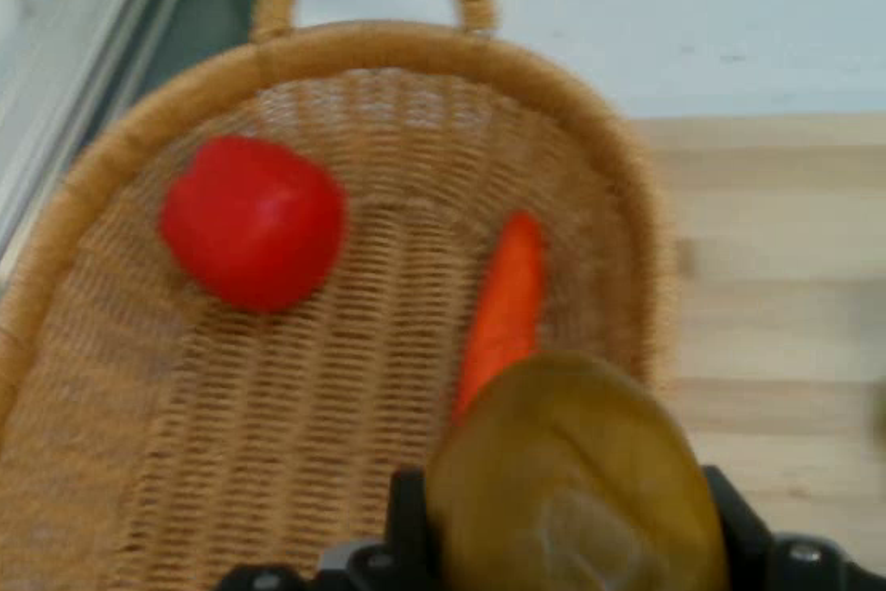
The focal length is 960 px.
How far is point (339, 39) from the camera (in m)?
0.42
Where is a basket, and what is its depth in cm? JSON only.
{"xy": [106, 494], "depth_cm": 41.1}
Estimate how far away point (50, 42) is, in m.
0.60
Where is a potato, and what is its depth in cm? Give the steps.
Position in the image: (575, 518)
Endpoints: (435, 527), (712, 499)
Span in the image = √((712 - 435)² + (527 - 499)²) = 278 px
True span ≈ 4.4 cm
Depth = focal length · true span / span in the image = 960 · 4.4 / 278 = 15.2 cm
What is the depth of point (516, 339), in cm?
38.3
